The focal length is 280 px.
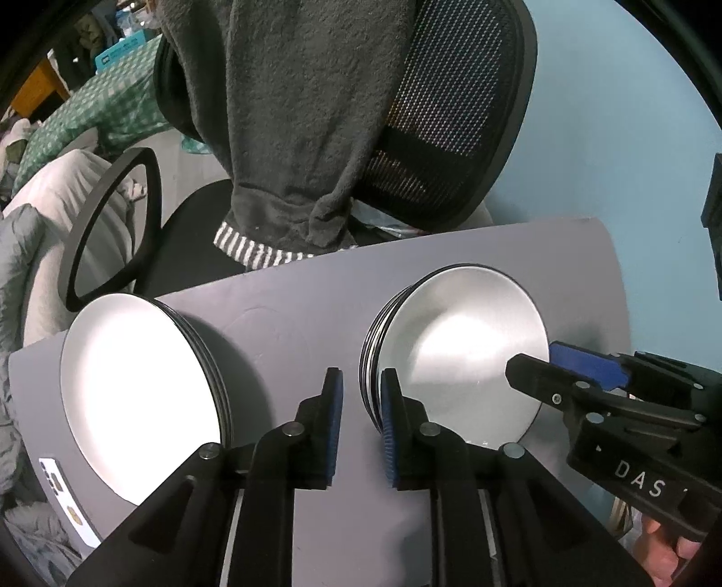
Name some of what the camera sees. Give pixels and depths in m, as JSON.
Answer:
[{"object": "grey table", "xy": [444, 250], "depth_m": 0.229}]

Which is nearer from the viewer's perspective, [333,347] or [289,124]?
[333,347]

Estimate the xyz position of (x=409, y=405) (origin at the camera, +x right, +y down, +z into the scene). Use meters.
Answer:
(0.018, 0.037, 0.095)

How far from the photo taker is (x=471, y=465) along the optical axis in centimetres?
6.6

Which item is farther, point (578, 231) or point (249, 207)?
point (249, 207)

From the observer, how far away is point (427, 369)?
0.534ft

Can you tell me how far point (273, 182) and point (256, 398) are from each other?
12.05 inches

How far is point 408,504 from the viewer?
7.85 inches

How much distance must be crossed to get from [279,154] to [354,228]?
17.5 cm

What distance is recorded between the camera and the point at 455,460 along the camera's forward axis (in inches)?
2.48

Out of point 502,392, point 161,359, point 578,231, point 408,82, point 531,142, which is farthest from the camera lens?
point 531,142

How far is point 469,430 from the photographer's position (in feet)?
0.476

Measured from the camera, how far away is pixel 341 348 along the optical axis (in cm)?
20.9

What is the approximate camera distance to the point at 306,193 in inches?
14.40

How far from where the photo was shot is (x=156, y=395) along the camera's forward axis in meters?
0.172

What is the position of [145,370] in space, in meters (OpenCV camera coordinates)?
(-0.175, 0.054, 0.171)

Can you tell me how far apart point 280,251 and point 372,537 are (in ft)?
1.281

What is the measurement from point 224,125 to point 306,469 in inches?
15.53
